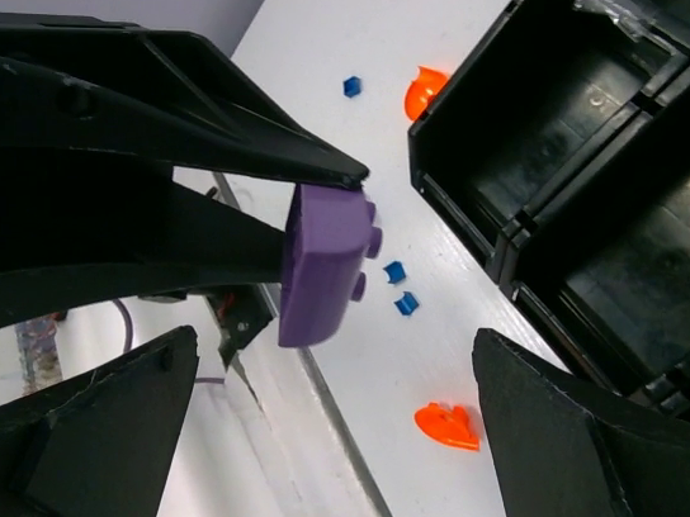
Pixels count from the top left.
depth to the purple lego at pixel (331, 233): 12.4 cm
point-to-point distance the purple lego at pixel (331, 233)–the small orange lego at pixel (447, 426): 32.8 cm
